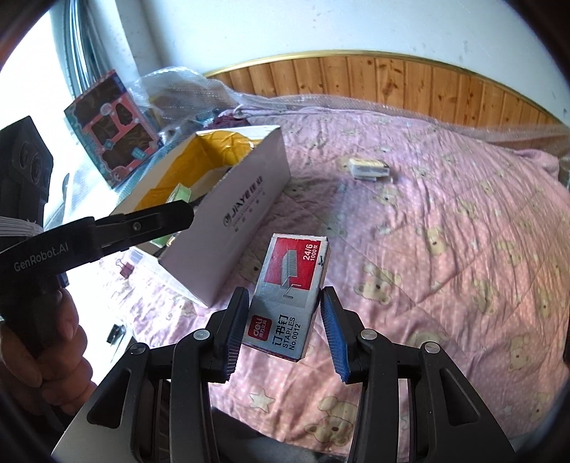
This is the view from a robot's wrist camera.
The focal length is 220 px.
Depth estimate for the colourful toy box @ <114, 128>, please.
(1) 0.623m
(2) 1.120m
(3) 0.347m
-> 1
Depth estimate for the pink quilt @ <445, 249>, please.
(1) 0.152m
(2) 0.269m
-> 2
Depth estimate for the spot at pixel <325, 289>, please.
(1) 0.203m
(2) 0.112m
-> 2
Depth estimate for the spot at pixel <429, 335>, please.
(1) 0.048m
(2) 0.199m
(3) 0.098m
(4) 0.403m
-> 2
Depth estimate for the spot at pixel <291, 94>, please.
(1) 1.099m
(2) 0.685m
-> 2
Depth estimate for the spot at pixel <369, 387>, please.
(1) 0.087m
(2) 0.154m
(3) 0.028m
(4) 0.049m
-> 4
